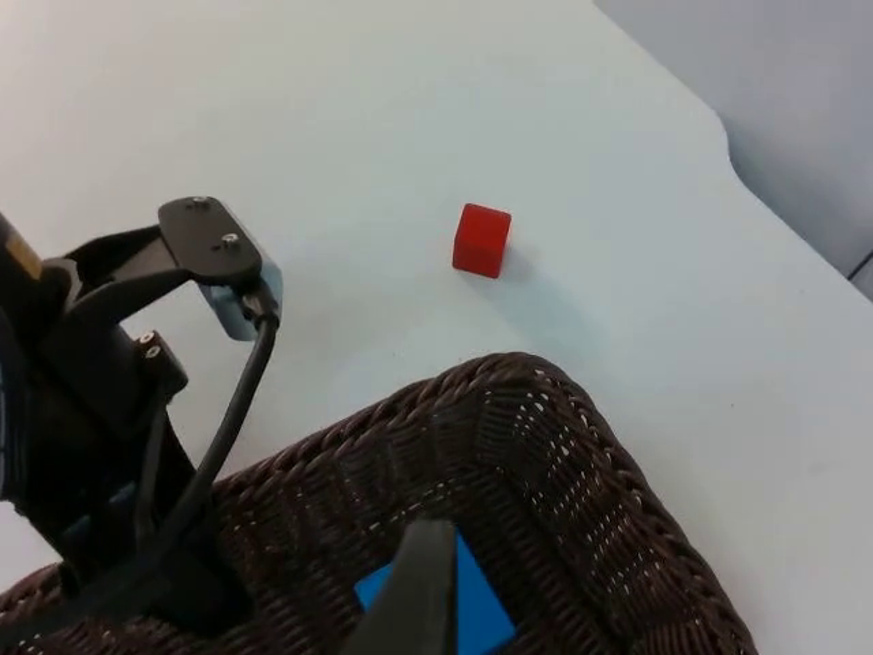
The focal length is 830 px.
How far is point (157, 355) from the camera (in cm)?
29.2
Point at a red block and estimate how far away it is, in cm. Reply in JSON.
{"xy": [480, 240], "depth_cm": 47.1}
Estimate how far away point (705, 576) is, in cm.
35.3
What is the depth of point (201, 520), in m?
0.291
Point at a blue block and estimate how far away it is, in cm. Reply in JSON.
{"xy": [469, 601], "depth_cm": 34.2}
